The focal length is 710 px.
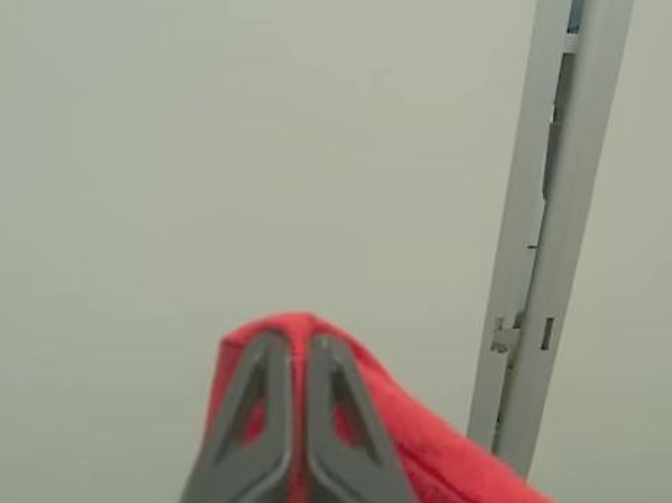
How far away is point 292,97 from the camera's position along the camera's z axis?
0.623 meters

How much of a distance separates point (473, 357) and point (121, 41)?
0.439 meters

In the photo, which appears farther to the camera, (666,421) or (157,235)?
(666,421)

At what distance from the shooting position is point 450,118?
2.129 ft

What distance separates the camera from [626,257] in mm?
704

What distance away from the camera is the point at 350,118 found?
2.086ft

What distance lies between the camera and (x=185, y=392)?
0.679 metres

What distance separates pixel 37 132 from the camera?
597mm

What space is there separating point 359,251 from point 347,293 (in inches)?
1.66

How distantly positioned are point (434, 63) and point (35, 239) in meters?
0.382

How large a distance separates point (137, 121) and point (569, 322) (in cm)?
45.2

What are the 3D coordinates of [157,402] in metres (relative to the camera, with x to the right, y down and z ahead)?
(-0.176, 0.148, 0.676)

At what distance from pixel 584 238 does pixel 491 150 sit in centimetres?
12.7

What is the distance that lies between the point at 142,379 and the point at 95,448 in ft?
0.302

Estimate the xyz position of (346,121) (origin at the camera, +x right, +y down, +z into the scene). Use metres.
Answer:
(0.008, -0.113, 0.636)

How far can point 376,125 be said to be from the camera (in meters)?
0.641

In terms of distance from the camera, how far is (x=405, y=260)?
2.224 ft

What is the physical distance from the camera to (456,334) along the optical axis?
70.6 centimetres

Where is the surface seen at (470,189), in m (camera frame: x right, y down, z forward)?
(0.122, -0.056, 0.670)
